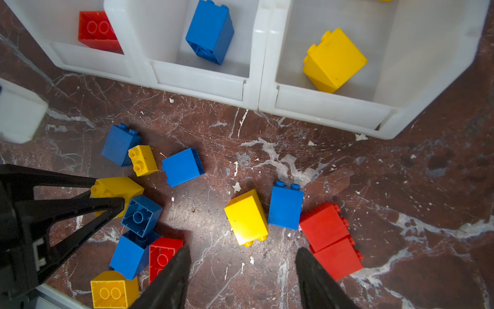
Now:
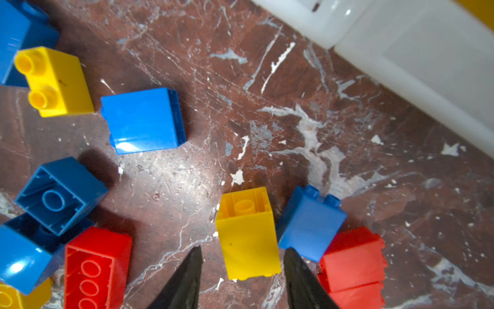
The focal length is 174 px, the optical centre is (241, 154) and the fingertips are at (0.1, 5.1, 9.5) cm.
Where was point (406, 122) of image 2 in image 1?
[324, 129]
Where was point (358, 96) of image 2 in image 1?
[290, 123]
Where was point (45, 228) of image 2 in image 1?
[136, 234]
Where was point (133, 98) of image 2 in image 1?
[176, 156]
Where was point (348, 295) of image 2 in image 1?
[328, 252]
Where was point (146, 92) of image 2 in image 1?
[181, 152]
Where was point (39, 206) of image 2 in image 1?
[132, 223]
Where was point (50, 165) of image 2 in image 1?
[135, 197]
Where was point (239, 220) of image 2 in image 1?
[235, 205]
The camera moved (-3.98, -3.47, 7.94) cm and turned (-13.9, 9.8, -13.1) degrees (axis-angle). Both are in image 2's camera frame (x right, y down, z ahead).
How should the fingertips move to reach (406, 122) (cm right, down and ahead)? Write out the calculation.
Same point in image 1: (324, 129)
Lens distortion: small
Corrected for the turn = (324, 129) rotated by (13.9, -9.8, 13.1) degrees = (301, 104)
Shift in x = 301 − 406 = -105 px
Pixels from centre = 301 − 241 = 60 px
Depth = (focal length × move right − pixels from centre × move ahead) ÷ shift = (174 × (-3.98) − 60 × 7.94) ÷ (-105) = (-692.52 − 476.4) ÷ (-105) = -1168.92 ÷ (-105) = 11.1 cm
Right of the camera = (x − centre x) × depth ÷ focal length = (406 − 241) × 11.1 ÷ 174 = 10.5 cm
Down from the camera = (y − centre y) × depth ÷ focal length = (122 − 154) × 11.1 ÷ 174 = -2.0 cm
Offset = (right, down, depth) − fingertips = (10.5, -2.0, 11.1) − (0.1, 5.1, 9.5) = (10.4, -7.1, 1.6) cm
Is that point where the fingertips would close? no
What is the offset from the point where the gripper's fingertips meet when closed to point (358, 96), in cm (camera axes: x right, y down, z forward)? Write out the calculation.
Same point in image 1: (290, 123)
Lens distortion: small
Corrected for the turn = (290, 123) rotated by (13.9, -9.8, 13.1) degrees = (272, 88)
Shift in x = 272 − 358 = -86 px
Pixels from centre = 272 − 241 = 31 px
Depth = (focal length × move right − pixels from centre × move ahead) ÷ shift = (174 × (-3.98) − 31 × 7.94) ÷ (-86) = (-692.52 − 246.14) ÷ (-86) = -938.66 ÷ (-86) = 10.9 cm
Right of the camera ≈ 7.4 cm
Down from the camera ≈ -3.4 cm
Offset = (right, down, depth) − fingertips = (7.4, -3.4, 10.9) − (0.1, 5.1, 9.5) = (7.3, -8.5, 1.4) cm
Is that point where the fingertips would close? no
